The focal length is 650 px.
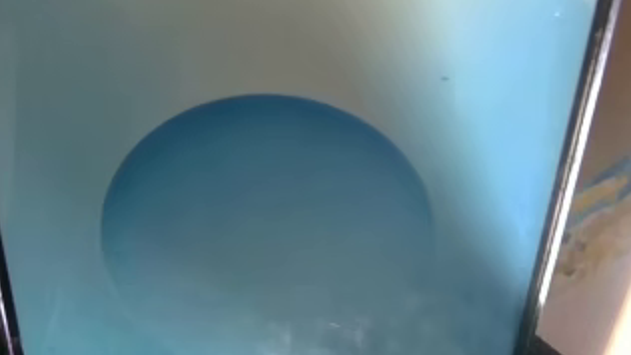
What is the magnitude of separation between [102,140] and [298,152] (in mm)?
23

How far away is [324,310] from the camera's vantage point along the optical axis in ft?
0.283

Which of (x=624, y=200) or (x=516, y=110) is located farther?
(x=624, y=200)

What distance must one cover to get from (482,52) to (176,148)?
0.119ft

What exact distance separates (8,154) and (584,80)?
6.7 cm

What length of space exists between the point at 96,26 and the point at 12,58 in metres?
0.010

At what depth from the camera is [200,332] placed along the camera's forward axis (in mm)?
87

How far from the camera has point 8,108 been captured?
0.071 m

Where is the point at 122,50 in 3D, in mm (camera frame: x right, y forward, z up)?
(-21, 70, 14)

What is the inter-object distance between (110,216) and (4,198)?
1.3 centimetres

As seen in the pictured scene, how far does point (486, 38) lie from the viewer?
7.2cm

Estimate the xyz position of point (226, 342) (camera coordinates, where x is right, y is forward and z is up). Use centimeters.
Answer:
(-1.2, 8.8, -2.2)

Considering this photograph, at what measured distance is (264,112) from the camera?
0.074m

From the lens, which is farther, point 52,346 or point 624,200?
point 624,200

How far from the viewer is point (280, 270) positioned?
8.3cm

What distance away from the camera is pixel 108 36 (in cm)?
6.9

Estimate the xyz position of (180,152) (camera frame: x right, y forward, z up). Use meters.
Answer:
(-0.016, 0.075, 0.003)

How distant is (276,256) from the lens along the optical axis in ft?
0.270

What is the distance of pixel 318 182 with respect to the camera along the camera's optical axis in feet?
0.258

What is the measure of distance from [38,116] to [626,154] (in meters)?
1.012
